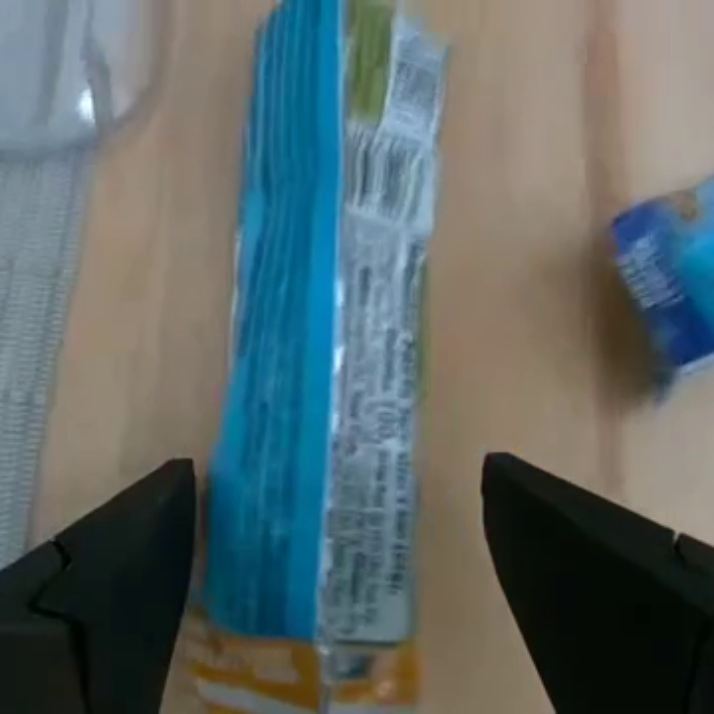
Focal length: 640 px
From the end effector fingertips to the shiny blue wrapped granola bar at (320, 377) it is 20 millimetres.
